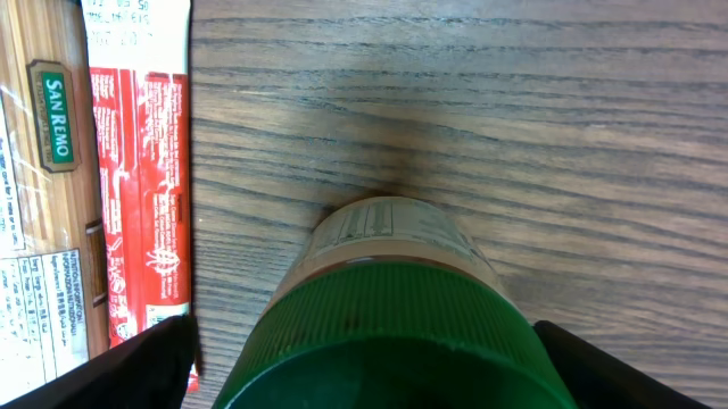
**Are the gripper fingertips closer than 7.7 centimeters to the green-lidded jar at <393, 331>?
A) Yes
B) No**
A

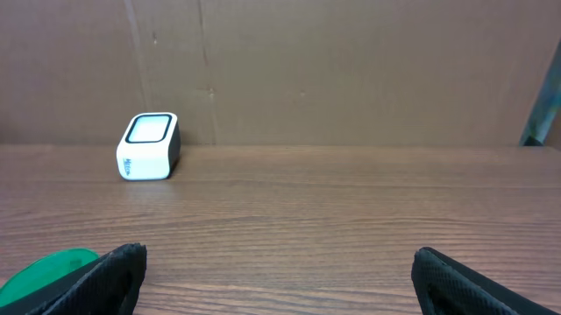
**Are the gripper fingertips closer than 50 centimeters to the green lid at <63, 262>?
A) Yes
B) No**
A

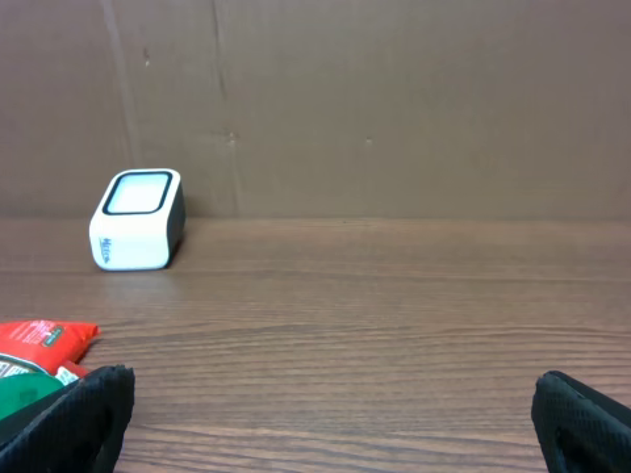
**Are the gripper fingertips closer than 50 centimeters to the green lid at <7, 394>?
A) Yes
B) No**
A

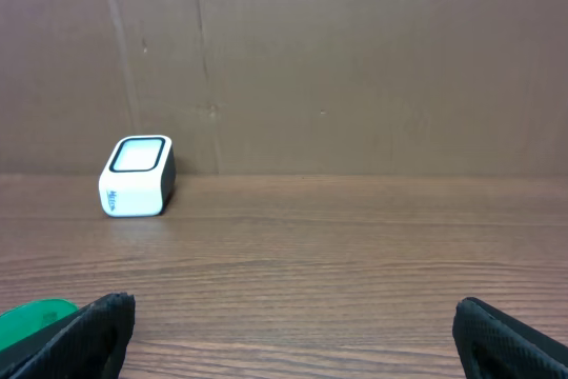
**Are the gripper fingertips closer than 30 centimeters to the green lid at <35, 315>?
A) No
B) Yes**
B

